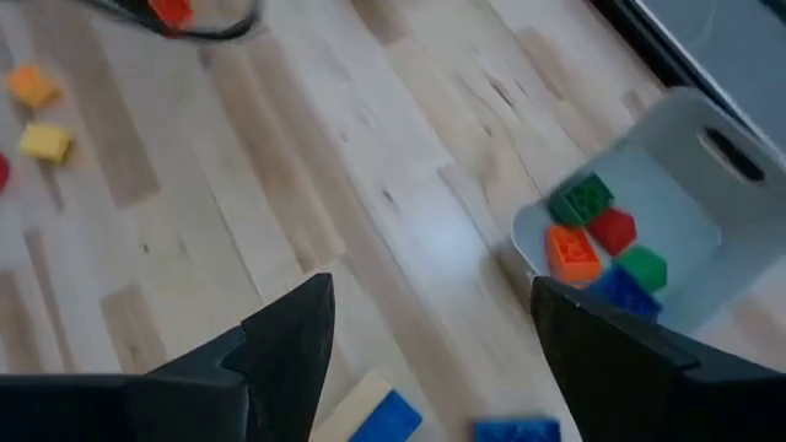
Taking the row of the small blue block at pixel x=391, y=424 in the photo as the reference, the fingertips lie above it.
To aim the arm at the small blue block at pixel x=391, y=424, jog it 2 centimetres to the left and 20 centimetres down.
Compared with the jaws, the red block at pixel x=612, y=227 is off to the right.
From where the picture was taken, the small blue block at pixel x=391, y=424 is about 31 centimetres away.
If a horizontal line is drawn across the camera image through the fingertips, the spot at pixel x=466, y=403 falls below it.
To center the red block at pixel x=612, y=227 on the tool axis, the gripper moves 17 centimetres to the right and 7 centimetres down.
